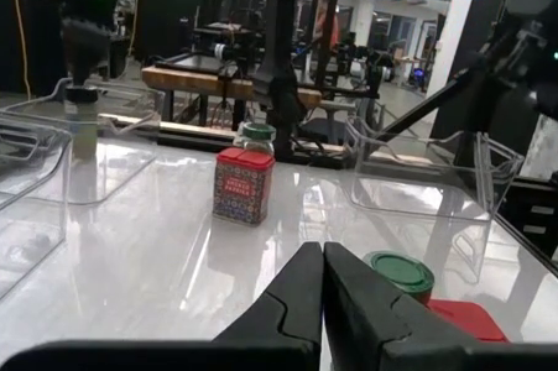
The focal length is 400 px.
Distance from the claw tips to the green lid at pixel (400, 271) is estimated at 5.7 inches.
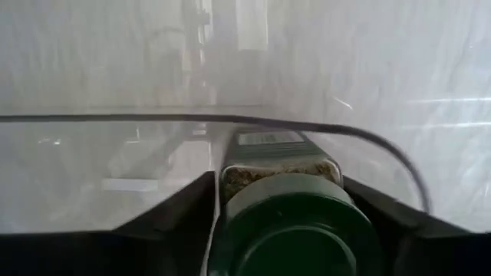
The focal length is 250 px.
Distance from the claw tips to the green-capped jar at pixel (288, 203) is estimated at 1.7 inches.
